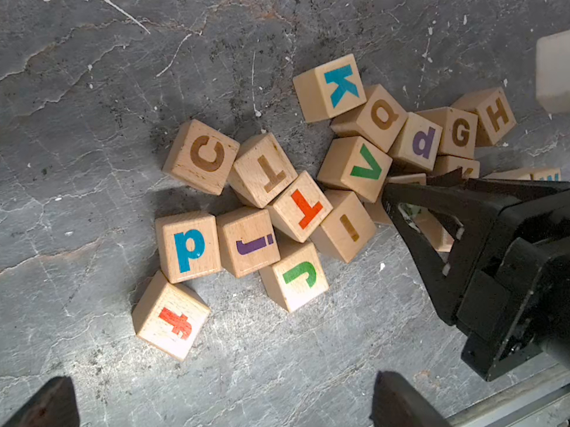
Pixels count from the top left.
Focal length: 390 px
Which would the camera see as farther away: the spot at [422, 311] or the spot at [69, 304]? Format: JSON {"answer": "spot at [422, 311]"}
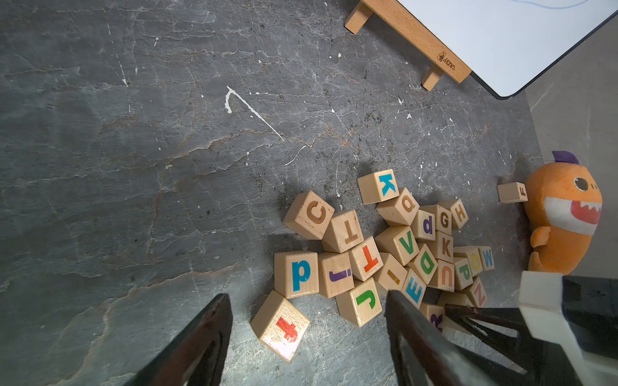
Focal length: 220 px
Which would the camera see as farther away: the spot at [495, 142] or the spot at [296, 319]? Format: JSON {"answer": "spot at [495, 142]"}
